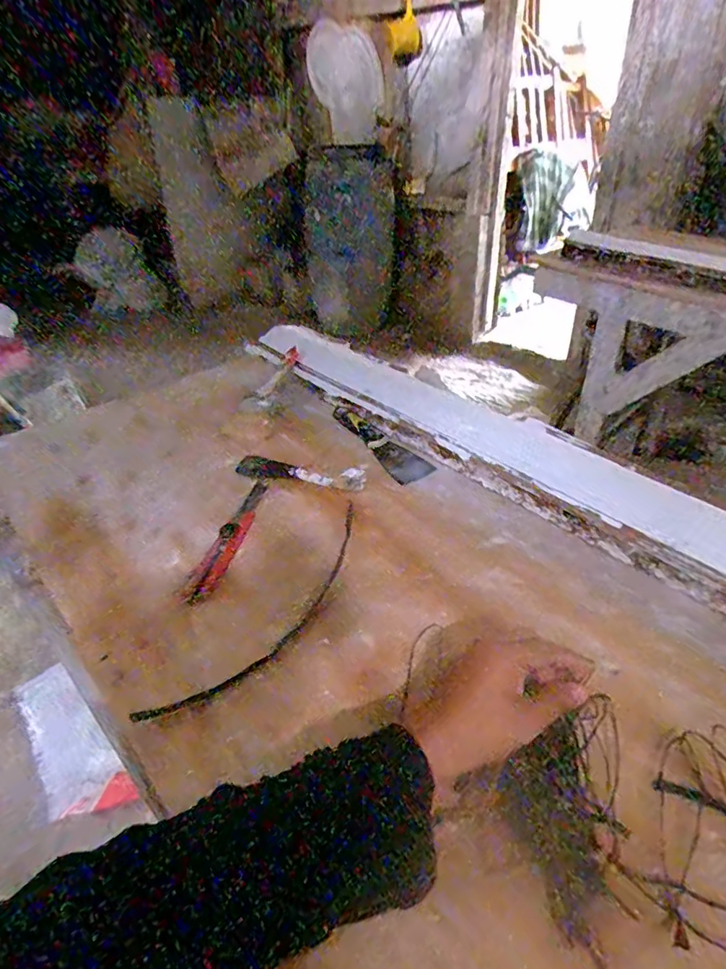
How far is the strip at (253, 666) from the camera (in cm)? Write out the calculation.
Opposite edges: (132, 723), (354, 510)
Physical span ≈ 29.8 cm
Span in pixels = √((354 - 132)² + (723 - 510)²) = 308 px
Focal length ≈ 530 px
Depth = focal length · physical span / span in pixels = 530 · 29.8 / 308 = 51.3 cm
